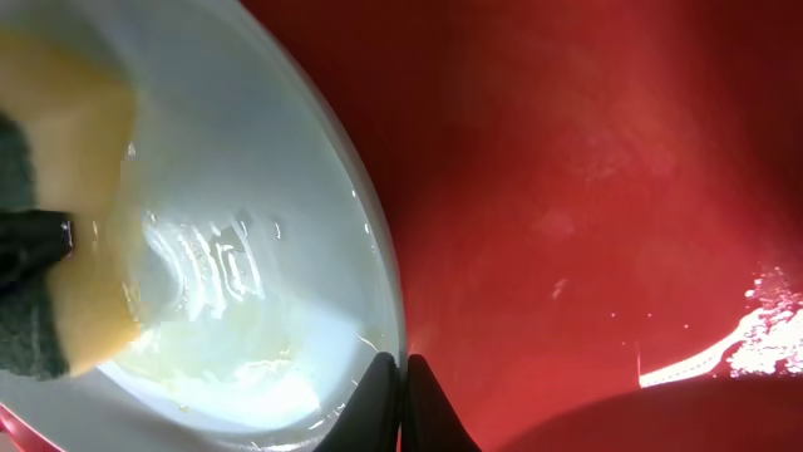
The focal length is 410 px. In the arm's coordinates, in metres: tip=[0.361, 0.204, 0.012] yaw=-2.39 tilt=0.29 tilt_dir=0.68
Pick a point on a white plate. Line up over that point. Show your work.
White plate: pixel (246, 155)
Spot straight below the gripper: (414, 333)
Gap right in the image ≈ -0.043 m
Gap up in the image ≈ 0.046 m
Image right, in the arm's axes = (cos(yaw), sin(yaw)) = (cos(-2.39), sin(-2.39)) = (-0.731, -0.683)
Image up, in the arm's axes = (-sin(yaw), cos(yaw)) = (0.683, -0.731)
Move = gap right * image right + gap up * image up = -0.043 * (-0.731, -0.683) + 0.046 * (0.683, -0.731) = (0.063, -0.004) m
Goal = tip + move = (0.361, 0.204) + (0.063, -0.004) = (0.424, 0.200) m
Length of the move = sqrt(0.063^2 + (-0.004)^2) = 0.063 m
Lined up already (within 0.02 m)? 0.063 >= 0.02, so no
